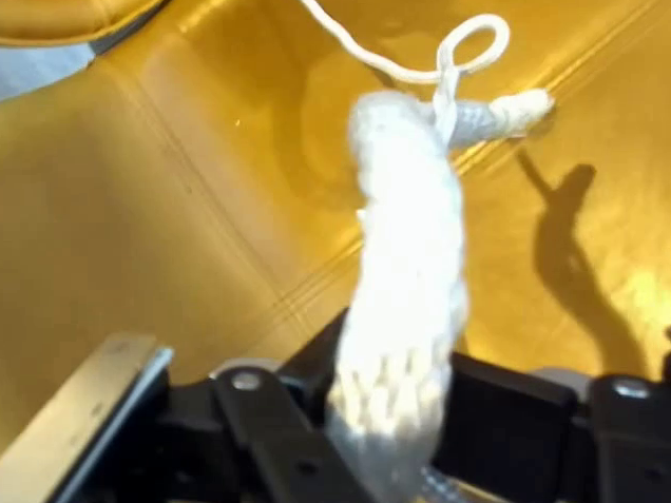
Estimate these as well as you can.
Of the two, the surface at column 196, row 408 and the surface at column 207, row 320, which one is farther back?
The surface at column 207, row 320.

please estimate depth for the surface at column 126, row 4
0.511 m.

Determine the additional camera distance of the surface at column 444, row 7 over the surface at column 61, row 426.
0.390 m.

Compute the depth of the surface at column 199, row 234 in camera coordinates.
0.500 m.

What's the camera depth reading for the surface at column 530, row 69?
0.493 m.

